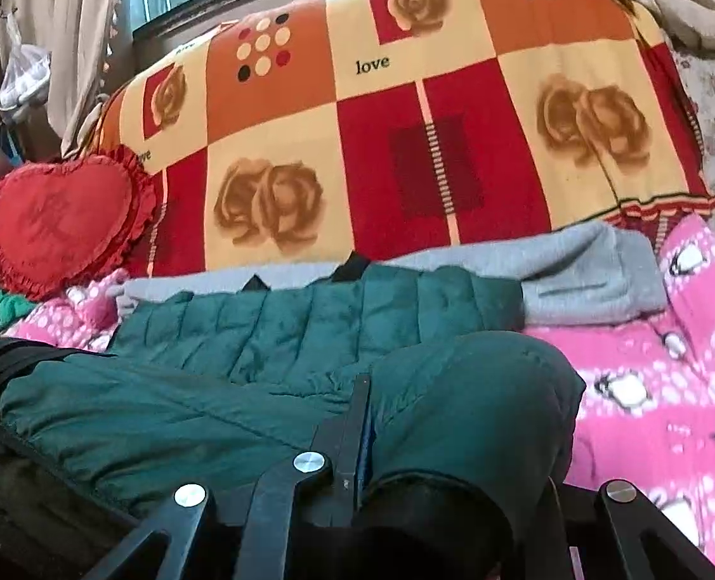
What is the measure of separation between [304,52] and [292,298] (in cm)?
45.8

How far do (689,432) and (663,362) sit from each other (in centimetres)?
9.4

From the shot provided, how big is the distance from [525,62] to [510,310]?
1.278 feet

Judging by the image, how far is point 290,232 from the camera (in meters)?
0.577

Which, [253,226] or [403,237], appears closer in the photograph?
[403,237]

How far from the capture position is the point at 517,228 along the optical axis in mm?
475

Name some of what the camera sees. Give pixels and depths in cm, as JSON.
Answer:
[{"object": "grey garment", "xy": [584, 275], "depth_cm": 39.3}]

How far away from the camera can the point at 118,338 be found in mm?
374

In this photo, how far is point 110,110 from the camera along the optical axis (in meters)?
0.723

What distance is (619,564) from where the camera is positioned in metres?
0.045

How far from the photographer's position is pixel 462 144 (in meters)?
0.501

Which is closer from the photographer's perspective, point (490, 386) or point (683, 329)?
point (490, 386)

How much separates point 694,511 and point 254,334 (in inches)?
14.15

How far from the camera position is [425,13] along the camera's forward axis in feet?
1.660

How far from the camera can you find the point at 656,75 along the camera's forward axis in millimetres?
379

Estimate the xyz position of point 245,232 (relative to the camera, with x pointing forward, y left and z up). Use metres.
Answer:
(0.602, 0.178, 0.089)

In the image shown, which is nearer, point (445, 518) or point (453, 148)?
point (445, 518)

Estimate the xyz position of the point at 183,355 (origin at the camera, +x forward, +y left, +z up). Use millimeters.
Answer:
(315, 152, -56)
